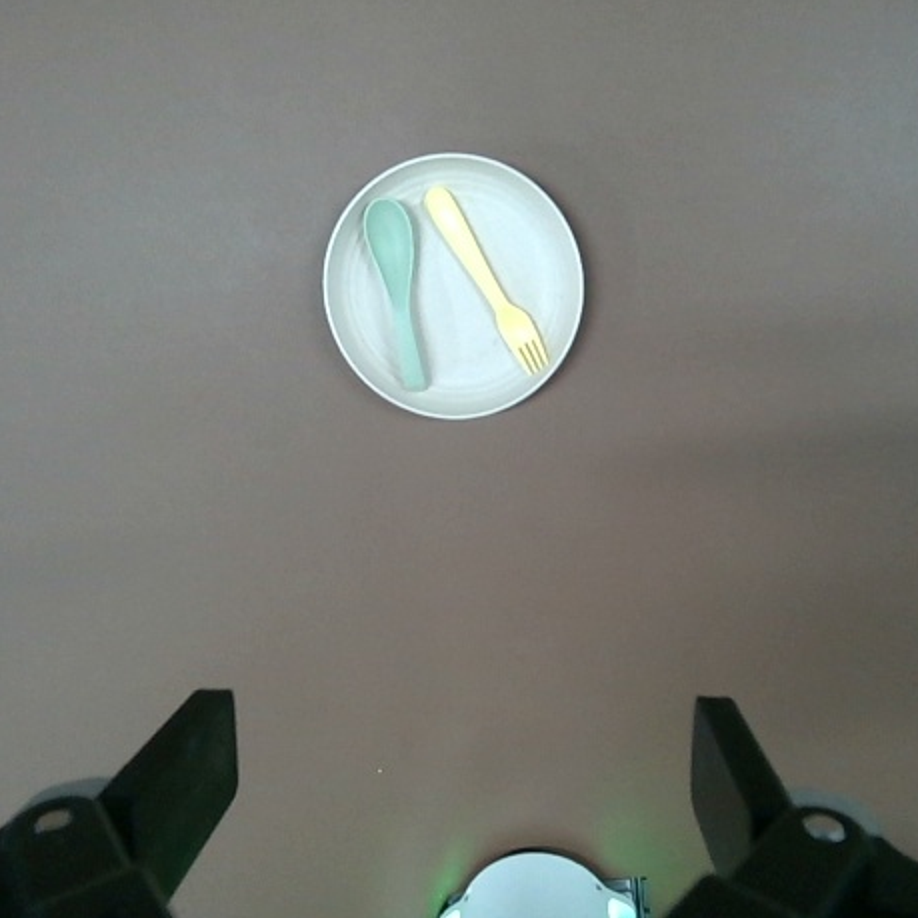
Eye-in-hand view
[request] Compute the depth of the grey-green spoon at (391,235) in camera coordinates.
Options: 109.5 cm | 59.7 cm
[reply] 59.7 cm
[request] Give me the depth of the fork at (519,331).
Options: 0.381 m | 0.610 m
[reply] 0.610 m
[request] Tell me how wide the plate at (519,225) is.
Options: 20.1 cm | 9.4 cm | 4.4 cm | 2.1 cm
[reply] 20.1 cm
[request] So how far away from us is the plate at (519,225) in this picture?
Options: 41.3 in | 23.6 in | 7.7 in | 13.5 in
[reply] 23.6 in
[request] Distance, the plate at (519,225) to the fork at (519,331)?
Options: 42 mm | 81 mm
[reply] 81 mm
